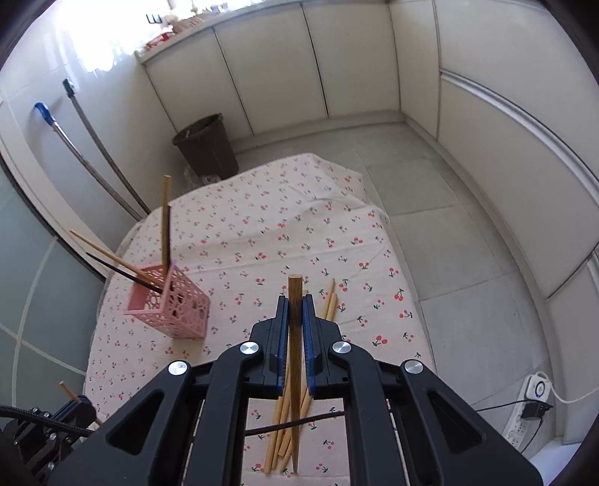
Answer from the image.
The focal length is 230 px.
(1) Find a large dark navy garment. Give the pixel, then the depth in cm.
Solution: not visible
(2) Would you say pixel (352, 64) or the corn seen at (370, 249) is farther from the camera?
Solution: corn not found
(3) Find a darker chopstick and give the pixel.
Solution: (295, 374)
